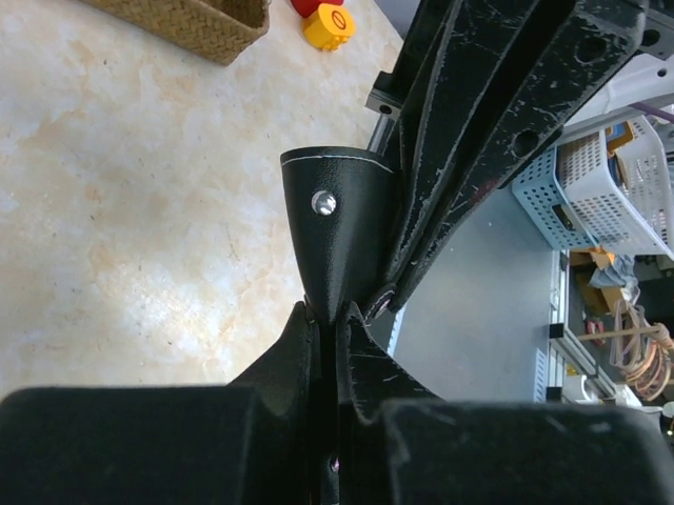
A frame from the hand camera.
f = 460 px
Prompt: In this picture, how far from the camera is pixel (43,363)?
Options: 280 millimetres | 152 millimetres | 518 millimetres
Response: 280 millimetres

Prompt: What's the camera's distance to pixel (420,59)?
Options: 248 millimetres | 125 millimetres | 176 millimetres
Response: 176 millimetres

Prompt: I need to know which of pixel (515,140) and pixel (242,290) is farther from the camera.
Options: pixel (242,290) | pixel (515,140)
Response: pixel (242,290)

Prompt: In the actual world, pixel (548,78) is how far from pixel (515,140)?
Options: 22 millimetres | 103 millimetres | 10 millimetres | 47 millimetres
Response: 22 millimetres

Prompt: Give the depth of pixel (266,209) relative to the camera.
Options: 438 millimetres | 239 millimetres
Response: 438 millimetres

Prompt: Pixel (548,78) or pixel (131,198): which one is nearer the camera?
Options: pixel (131,198) | pixel (548,78)
Response: pixel (548,78)

